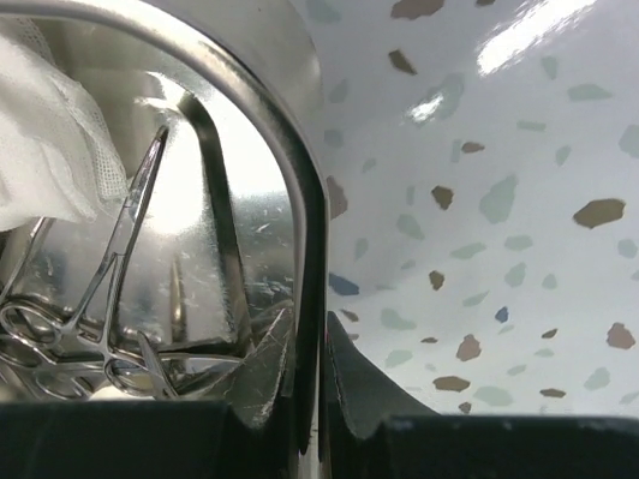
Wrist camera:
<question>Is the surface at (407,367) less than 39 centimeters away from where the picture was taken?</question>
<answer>Yes.</answer>
